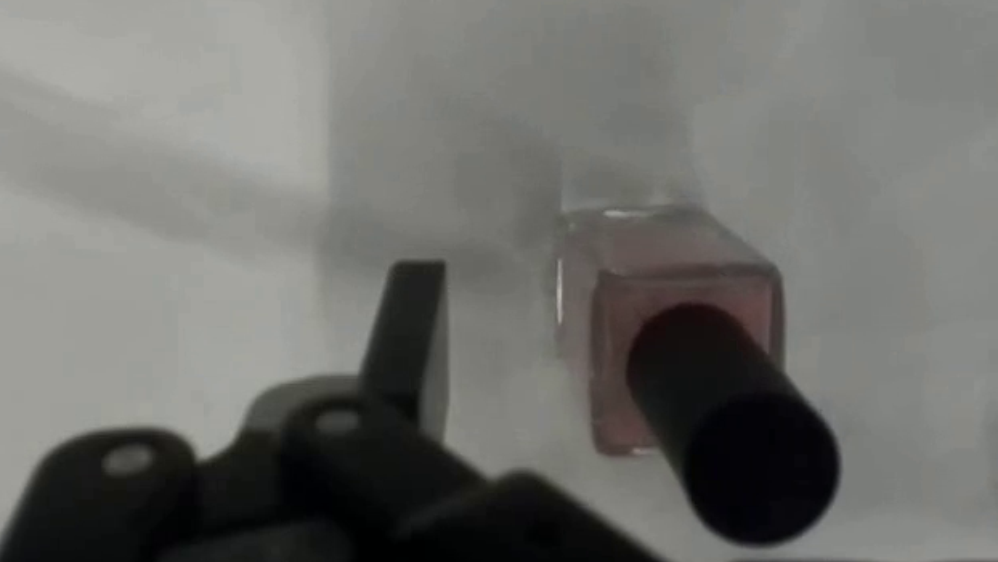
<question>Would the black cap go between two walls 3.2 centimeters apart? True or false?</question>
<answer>True.</answer>
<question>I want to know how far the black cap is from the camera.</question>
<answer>12.8 centimeters.</answer>
